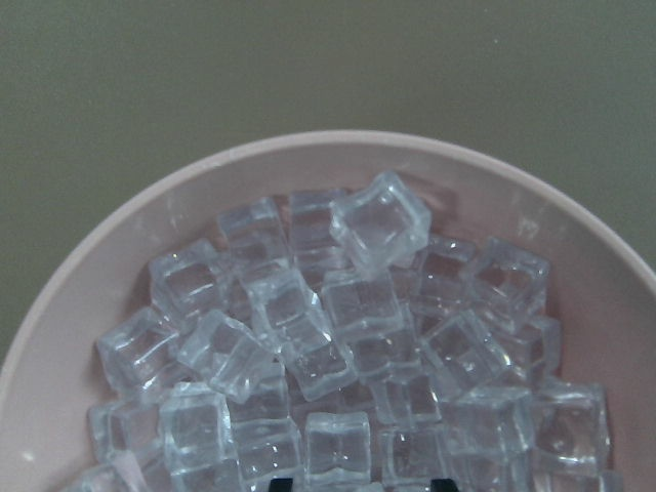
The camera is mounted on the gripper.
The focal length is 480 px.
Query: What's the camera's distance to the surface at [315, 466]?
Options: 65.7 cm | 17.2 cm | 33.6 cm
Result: 17.2 cm
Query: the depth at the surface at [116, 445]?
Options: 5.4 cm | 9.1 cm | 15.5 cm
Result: 15.5 cm
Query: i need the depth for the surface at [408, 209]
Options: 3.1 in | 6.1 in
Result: 6.1 in
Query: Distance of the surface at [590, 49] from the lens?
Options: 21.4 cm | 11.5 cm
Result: 21.4 cm
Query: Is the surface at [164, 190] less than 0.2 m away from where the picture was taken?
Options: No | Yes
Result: Yes
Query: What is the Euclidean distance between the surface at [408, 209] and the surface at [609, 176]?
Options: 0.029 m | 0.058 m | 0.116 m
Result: 0.116 m
